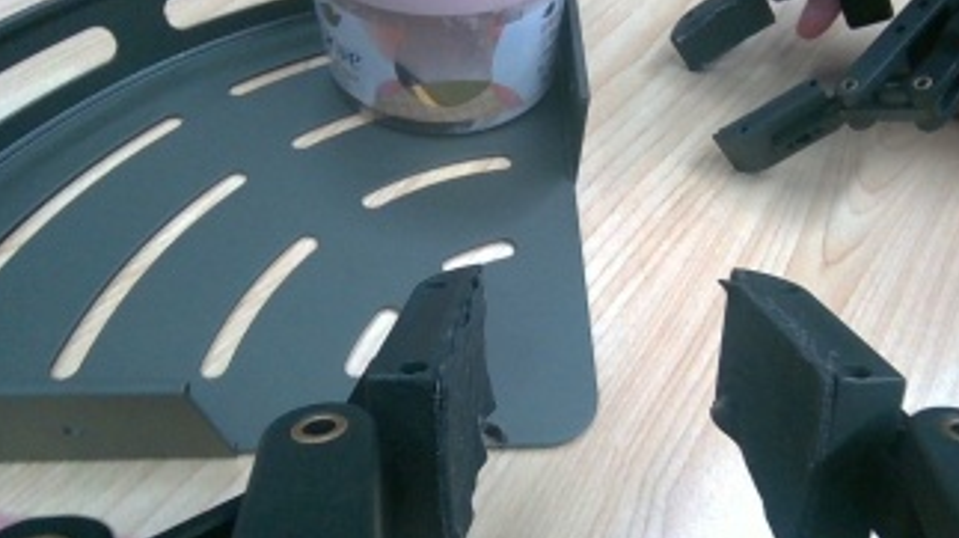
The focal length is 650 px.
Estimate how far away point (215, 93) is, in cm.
24.7
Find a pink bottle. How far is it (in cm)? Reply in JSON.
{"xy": [437, 13], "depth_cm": 20.2}
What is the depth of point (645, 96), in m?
0.27
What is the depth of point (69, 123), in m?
0.23
